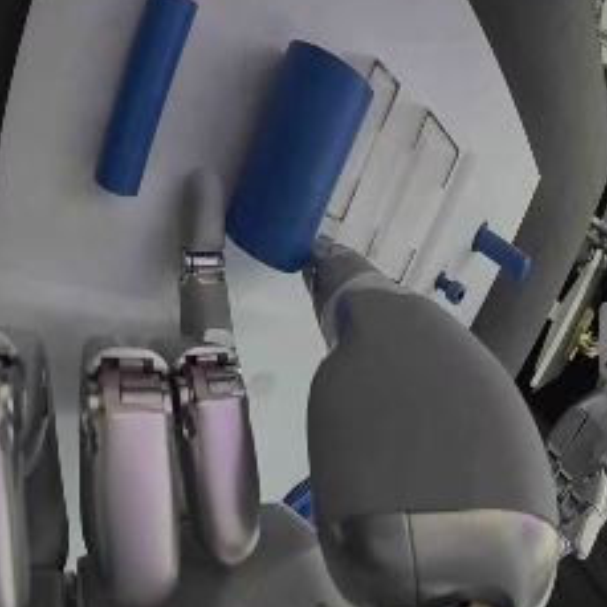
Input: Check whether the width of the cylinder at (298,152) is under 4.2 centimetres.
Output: Yep
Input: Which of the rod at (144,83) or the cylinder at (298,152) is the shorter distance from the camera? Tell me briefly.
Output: The closer one is the rod.
